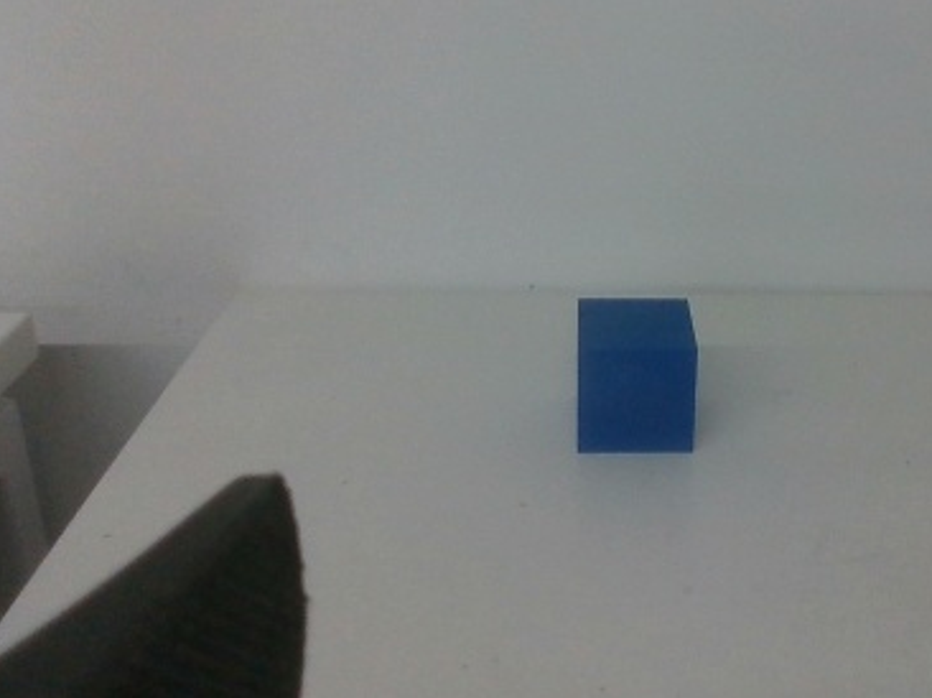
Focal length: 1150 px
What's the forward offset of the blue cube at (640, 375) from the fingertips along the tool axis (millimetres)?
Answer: 325
